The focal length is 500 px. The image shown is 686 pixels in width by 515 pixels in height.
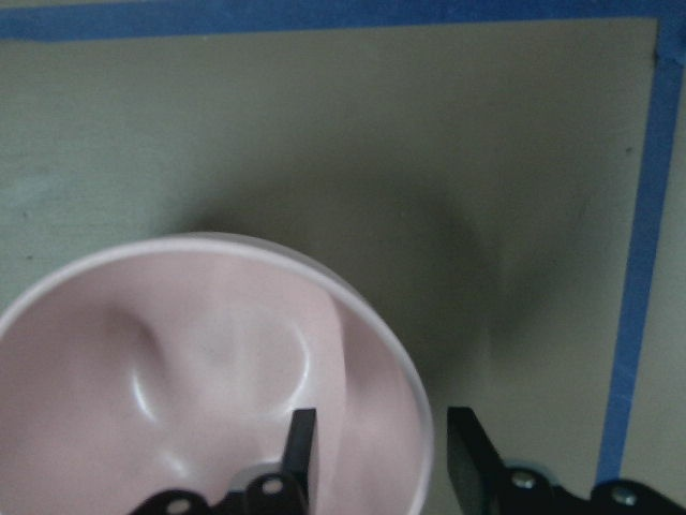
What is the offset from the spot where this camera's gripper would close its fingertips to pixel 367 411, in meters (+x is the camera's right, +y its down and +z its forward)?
(-0.005, -0.008, 0.003)

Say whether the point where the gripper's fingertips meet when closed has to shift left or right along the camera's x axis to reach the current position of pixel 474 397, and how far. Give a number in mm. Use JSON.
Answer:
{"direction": "right", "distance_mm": 38}

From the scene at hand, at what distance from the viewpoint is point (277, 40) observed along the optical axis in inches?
5.99

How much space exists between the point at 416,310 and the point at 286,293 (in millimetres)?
47

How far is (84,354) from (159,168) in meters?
0.063

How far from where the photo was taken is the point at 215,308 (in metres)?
0.173

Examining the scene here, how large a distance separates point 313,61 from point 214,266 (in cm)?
7.2

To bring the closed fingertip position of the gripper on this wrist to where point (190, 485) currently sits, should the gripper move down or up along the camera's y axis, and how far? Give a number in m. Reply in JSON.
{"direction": "down", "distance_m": 0.023}

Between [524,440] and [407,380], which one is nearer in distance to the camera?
[407,380]

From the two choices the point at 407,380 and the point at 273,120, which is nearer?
the point at 407,380

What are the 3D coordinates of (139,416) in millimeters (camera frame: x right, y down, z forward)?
(-72, 55, 175)

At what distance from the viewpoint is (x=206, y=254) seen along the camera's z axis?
0.529 ft

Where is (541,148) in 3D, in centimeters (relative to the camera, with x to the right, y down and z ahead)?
(6.5, -3.6, 16.4)

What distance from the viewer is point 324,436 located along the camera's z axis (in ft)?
0.580

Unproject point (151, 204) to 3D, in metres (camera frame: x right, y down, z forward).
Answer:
(-0.064, -0.018, 0.166)

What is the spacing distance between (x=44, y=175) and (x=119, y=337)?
0.192ft

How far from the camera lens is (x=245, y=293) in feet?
0.558

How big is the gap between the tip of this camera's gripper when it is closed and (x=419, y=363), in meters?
0.035

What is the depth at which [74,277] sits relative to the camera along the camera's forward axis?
122 millimetres

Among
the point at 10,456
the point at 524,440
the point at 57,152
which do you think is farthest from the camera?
the point at 524,440

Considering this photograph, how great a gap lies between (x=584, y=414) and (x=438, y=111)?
130mm

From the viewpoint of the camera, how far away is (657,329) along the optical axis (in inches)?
7.26

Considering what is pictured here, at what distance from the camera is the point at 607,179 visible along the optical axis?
0.167 meters

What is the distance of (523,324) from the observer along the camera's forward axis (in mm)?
182

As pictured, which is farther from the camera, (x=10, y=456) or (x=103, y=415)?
(x=103, y=415)

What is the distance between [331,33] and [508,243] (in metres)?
0.090

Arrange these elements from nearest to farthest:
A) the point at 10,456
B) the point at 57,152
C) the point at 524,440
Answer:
1. the point at 10,456
2. the point at 57,152
3. the point at 524,440
